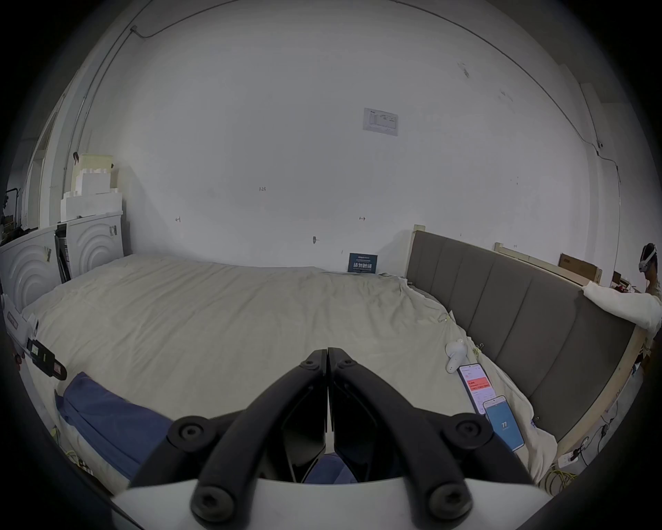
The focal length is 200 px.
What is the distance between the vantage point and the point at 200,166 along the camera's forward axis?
38.78 inches

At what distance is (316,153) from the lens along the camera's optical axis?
1.019m

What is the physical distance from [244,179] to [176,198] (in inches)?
21.80

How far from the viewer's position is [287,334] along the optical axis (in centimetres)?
52.9

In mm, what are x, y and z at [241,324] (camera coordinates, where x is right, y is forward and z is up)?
(-273, 537, -179)

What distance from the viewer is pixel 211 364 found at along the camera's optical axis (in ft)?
1.210

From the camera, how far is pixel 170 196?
1.016 m

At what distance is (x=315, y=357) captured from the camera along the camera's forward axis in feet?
0.315

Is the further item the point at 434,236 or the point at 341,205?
the point at 341,205

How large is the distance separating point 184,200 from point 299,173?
2.676 ft

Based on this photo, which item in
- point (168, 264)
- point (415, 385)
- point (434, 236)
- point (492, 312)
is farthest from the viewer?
point (168, 264)

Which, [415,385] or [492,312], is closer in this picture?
[415,385]

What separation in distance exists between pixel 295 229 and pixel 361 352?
0.840 m

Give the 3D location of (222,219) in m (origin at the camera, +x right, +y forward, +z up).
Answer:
(-0.683, 1.091, 0.291)

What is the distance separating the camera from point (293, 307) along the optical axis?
0.679m

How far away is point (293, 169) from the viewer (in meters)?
1.040

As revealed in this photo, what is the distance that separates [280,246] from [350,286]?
50.2cm

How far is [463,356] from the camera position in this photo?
1.392ft

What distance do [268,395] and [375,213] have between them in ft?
3.831

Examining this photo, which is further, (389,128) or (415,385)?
(389,128)

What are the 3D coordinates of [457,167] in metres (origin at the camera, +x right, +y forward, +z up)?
(0.864, 1.054, 0.669)

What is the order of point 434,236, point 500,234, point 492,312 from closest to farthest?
point 492,312 → point 434,236 → point 500,234

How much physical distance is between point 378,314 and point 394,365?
0.251 m
